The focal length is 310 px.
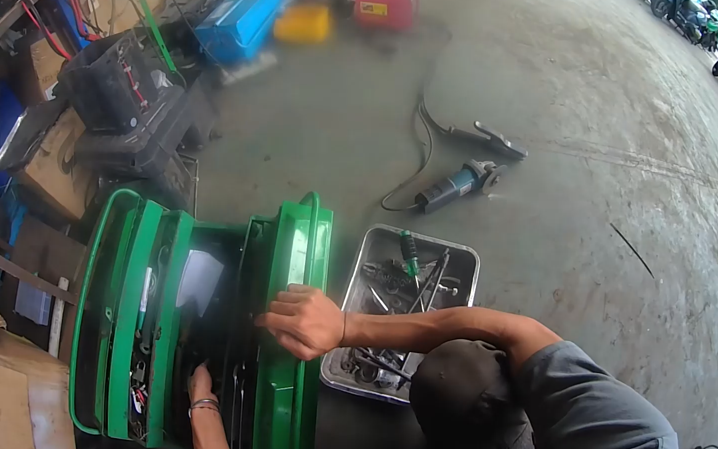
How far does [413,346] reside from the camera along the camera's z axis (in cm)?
38.6

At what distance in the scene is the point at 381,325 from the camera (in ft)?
1.364

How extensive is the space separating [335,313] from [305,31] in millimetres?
1321

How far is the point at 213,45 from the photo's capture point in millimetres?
980

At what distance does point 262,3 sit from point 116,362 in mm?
1485

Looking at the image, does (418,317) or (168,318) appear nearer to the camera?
(418,317)

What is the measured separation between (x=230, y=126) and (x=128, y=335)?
735 mm

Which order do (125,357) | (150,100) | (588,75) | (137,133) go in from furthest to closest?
(588,75), (150,100), (137,133), (125,357)

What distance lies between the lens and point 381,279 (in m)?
0.704

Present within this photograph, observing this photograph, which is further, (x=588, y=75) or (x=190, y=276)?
(x=588, y=75)

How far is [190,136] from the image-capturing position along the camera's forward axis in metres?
0.839

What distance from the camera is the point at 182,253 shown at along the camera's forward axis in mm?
604

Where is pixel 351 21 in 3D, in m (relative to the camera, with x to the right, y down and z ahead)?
(-0.028, -0.911, 1.176)

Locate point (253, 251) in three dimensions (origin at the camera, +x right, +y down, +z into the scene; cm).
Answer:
(-20.6, 5.5, 57.7)

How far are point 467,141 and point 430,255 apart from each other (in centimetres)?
41.6

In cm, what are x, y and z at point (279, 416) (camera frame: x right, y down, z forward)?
(-13.9, 35.6, 47.1)

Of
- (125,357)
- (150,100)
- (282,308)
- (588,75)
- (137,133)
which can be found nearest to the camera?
(282,308)

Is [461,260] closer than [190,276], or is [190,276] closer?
[190,276]

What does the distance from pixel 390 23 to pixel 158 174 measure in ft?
3.742

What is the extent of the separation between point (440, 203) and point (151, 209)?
69.7cm

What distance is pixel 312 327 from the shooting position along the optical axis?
1.293 feet

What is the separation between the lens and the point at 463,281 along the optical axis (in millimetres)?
681

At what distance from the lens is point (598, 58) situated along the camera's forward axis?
1.215 m
